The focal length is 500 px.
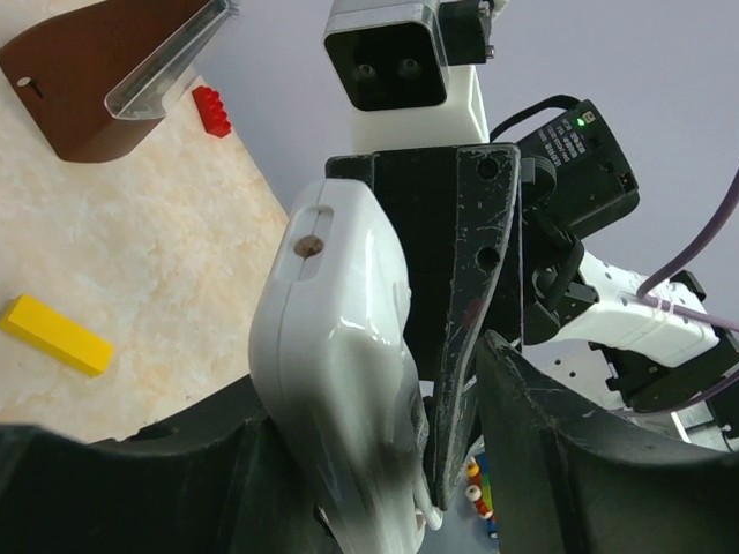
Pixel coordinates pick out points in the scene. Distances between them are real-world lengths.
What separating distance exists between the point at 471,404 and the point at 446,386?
2.8 centimetres

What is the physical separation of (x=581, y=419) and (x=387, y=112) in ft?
0.523

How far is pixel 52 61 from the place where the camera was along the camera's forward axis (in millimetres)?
430

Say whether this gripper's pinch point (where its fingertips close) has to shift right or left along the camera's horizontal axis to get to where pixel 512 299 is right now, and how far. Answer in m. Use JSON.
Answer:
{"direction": "right", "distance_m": 0.046}

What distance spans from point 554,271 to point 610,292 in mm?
77

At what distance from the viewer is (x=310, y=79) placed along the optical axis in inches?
29.71

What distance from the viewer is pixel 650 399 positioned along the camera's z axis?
46.2cm

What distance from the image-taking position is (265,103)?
2.565 feet

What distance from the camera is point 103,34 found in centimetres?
41.7

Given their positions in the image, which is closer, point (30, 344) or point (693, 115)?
point (30, 344)

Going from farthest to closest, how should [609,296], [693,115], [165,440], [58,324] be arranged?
[693,115], [58,324], [609,296], [165,440]

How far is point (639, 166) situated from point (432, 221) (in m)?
0.648

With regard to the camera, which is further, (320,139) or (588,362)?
(320,139)

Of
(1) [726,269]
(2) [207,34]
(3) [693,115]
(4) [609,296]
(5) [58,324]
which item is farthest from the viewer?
(1) [726,269]

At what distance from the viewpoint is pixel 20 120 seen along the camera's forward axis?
436mm

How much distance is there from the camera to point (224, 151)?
703 millimetres

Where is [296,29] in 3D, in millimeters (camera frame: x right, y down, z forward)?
(-106, -362, 734)

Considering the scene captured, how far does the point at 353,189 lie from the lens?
98mm

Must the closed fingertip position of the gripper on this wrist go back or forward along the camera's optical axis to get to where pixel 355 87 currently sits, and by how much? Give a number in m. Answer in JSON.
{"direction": "forward", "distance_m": 0.051}

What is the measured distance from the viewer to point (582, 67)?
26.54 inches

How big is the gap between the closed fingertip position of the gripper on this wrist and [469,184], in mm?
68

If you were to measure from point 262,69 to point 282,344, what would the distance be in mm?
772

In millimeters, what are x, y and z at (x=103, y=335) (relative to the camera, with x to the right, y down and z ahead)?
(-217, 48, 420)

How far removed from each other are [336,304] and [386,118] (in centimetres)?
14.6

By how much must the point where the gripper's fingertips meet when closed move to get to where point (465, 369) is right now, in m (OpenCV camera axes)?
(0.023, 0.012, 0.015)

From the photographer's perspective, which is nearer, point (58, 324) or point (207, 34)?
point (58, 324)

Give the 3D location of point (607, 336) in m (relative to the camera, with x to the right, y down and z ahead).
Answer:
(0.190, 0.047, 0.384)
